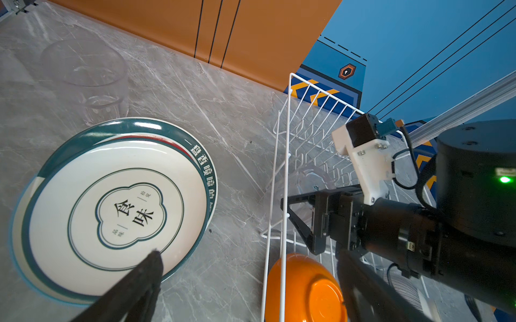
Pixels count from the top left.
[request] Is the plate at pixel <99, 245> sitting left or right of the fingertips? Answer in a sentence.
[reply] Pretty sure it's left.
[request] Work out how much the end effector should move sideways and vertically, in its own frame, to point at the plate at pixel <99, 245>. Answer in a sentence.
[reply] You'd move 0.16 m left and 0.08 m down.
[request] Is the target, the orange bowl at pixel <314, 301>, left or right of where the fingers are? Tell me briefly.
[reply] Right.
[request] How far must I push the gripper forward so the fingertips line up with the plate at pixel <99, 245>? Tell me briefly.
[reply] Estimated 0.08 m.
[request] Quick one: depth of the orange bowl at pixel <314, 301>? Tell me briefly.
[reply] Maybe 0.21 m.
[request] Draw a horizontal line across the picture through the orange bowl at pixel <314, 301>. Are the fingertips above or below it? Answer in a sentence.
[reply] In the picture, the fingertips are above the orange bowl at pixel <314, 301>.
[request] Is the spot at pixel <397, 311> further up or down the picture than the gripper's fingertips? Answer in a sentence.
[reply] The spot at pixel <397, 311> is further down in the picture.
